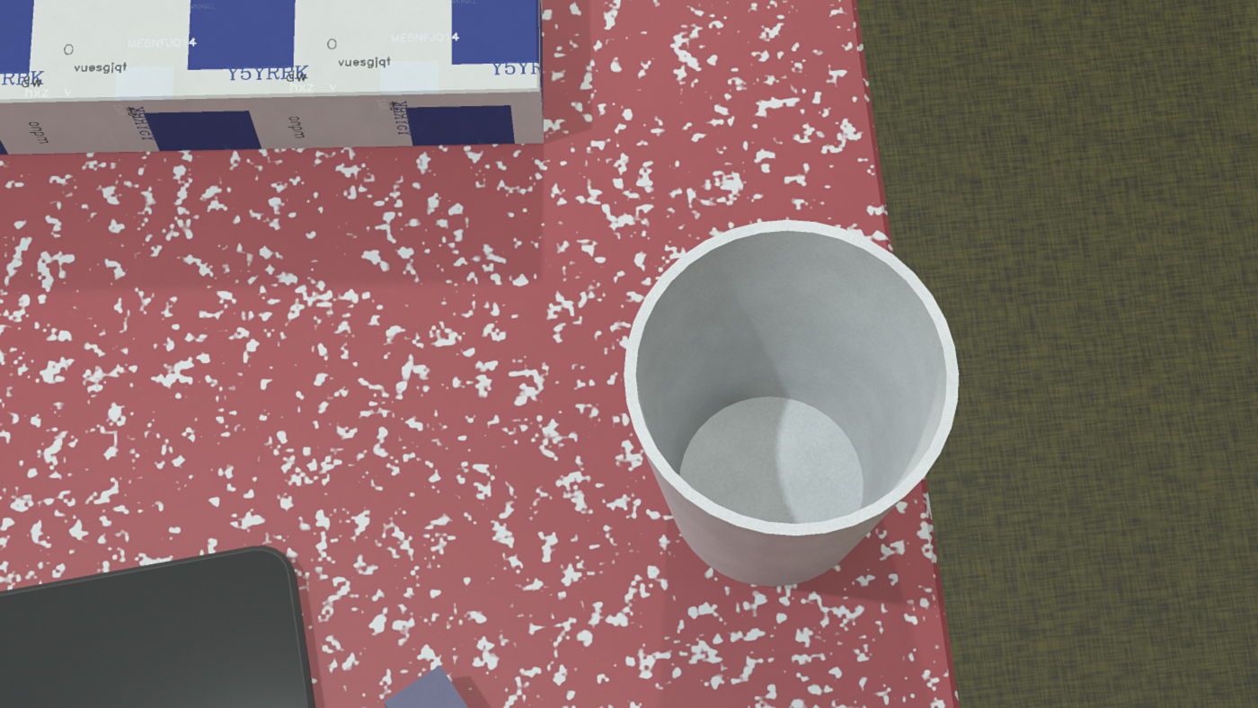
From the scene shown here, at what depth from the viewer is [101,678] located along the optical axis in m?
0.695

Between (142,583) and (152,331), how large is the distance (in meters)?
0.081

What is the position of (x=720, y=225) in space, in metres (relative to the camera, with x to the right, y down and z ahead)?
(0.028, -0.039, 0.751)

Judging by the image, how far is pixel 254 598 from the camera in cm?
70.3

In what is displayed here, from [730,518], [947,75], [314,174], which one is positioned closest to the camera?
[730,518]

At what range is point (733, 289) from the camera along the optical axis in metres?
0.665

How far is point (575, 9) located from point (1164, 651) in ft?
3.281

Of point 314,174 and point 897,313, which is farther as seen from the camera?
point 314,174

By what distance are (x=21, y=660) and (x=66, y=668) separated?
1.3 cm

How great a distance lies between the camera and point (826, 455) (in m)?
0.721

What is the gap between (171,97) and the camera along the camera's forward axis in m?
0.725

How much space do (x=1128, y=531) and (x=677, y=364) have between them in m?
1.061

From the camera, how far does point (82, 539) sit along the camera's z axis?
71.7cm

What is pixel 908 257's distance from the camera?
1.747 m

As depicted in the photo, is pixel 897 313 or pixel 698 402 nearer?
pixel 897 313

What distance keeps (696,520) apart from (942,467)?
3.512 ft

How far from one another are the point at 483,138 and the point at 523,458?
103 mm

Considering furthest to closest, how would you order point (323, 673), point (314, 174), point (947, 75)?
point (947, 75) > point (314, 174) > point (323, 673)

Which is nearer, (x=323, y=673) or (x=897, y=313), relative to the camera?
(x=897, y=313)

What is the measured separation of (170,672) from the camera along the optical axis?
69.5cm

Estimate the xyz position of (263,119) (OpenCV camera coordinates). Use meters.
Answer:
(-0.110, -0.071, 0.739)

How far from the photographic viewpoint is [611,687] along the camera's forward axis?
0.702 m

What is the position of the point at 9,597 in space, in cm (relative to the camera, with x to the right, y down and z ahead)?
(-17.8, 7.0, 70.3)
